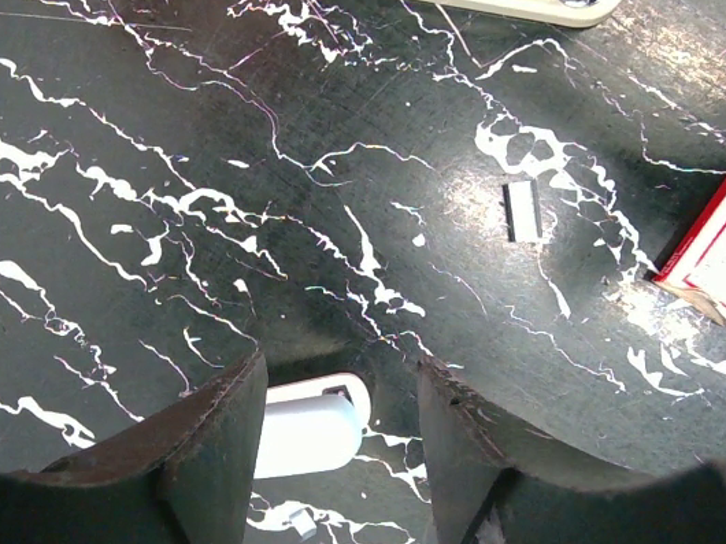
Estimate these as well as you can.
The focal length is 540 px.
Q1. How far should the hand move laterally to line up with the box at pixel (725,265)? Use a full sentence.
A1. Compared with the fingertips, the box at pixel (725,265) sits off to the side by 16.9cm to the right.

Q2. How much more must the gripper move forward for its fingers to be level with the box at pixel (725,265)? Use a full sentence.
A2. For the fingertips to be even with the box at pixel (725,265), the arm must advance 8.1cm.

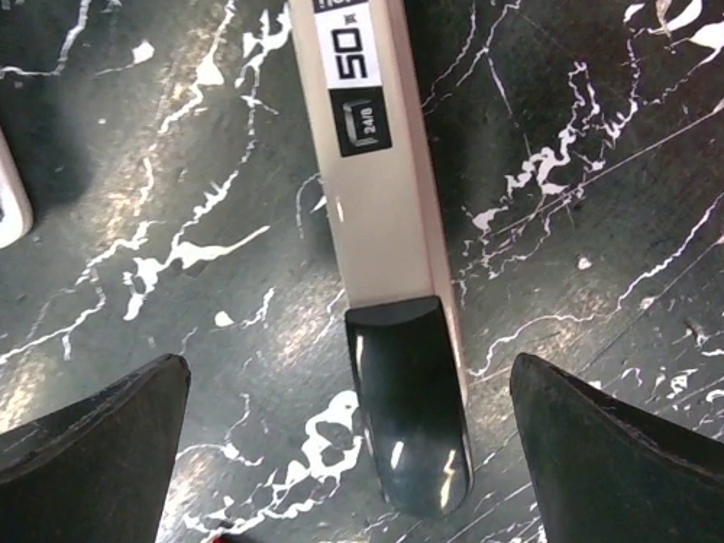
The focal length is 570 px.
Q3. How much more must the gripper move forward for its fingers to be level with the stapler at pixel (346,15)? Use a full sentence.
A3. For the fingertips to be even with the stapler at pixel (346,15), the arm must advance 5.6cm.

